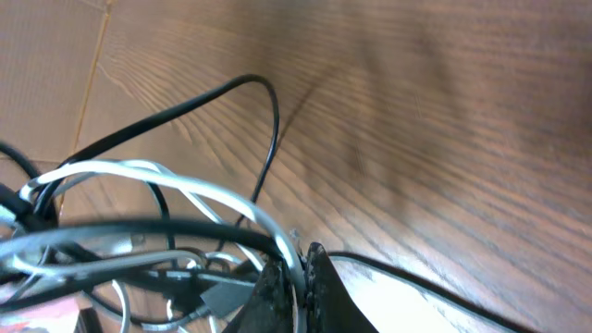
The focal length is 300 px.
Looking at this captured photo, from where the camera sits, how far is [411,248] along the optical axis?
188 mm

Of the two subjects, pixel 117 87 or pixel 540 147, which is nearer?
pixel 540 147

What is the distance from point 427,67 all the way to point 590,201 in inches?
4.30

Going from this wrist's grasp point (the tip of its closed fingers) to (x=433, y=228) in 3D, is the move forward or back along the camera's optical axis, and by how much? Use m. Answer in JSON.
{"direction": "forward", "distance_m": 0.086}

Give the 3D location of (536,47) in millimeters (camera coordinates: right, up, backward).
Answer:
(128, 62, -157)

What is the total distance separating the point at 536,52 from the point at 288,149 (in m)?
0.177

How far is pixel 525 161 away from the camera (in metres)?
0.155

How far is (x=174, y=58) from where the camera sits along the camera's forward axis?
431mm

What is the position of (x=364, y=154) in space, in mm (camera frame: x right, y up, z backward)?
(52, 8, -216)

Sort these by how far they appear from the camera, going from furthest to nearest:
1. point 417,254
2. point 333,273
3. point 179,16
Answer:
point 179,16, point 417,254, point 333,273

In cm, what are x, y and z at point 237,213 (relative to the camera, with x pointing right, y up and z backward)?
(-5.6, -4.9, -30.3)

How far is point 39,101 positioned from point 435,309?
85.0cm

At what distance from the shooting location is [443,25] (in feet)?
0.619

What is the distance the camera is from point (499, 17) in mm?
169

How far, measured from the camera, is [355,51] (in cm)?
23.0

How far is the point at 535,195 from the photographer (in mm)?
151

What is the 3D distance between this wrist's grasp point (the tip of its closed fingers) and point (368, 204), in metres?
0.127

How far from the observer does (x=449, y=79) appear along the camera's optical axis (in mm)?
183

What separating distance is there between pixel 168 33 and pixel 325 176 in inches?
14.46

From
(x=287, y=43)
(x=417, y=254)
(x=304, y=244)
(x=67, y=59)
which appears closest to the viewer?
(x=417, y=254)

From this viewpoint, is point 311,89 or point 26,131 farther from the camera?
point 26,131

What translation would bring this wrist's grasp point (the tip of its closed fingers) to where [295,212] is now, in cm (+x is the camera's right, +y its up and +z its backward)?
(0.2, -0.5, -15.8)

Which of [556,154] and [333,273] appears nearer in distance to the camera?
[333,273]

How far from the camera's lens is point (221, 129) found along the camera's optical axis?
1.098 ft

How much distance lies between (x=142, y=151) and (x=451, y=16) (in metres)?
0.444

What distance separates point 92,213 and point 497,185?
68.0cm

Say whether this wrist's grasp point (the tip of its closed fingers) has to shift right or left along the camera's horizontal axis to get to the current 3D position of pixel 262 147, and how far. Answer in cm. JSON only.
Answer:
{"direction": "left", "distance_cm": 2.9}
